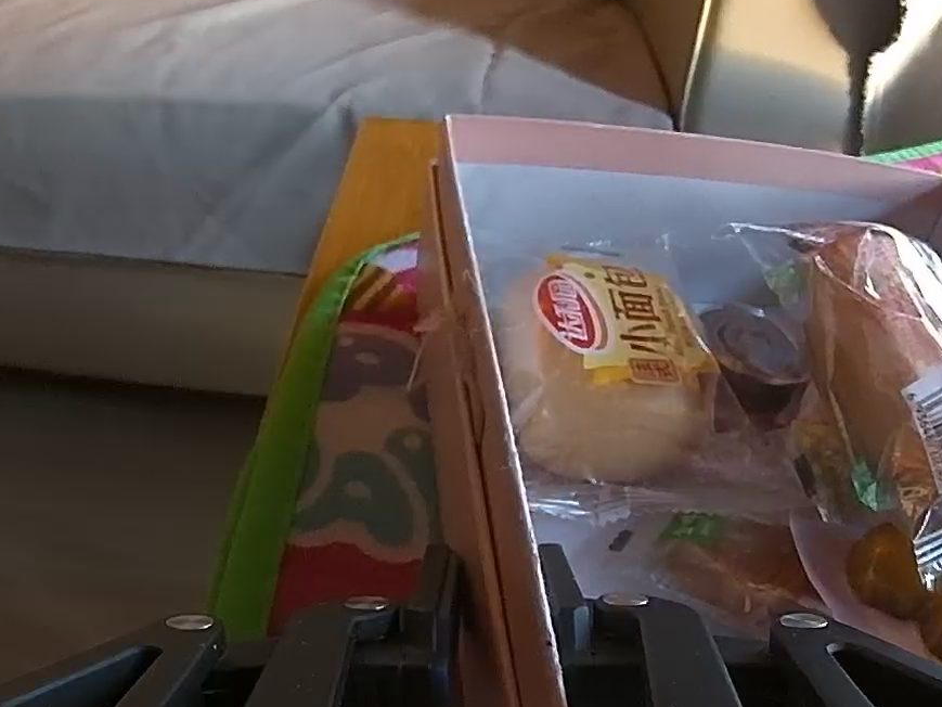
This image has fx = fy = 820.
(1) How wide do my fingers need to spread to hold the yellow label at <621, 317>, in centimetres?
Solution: About 4.2 centimetres.
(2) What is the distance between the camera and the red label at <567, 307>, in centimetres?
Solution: About 20.5 centimetres.
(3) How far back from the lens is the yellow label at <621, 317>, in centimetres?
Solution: About 20.5 centimetres.
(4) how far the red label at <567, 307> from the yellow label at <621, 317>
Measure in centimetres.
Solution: About 1.4 centimetres.
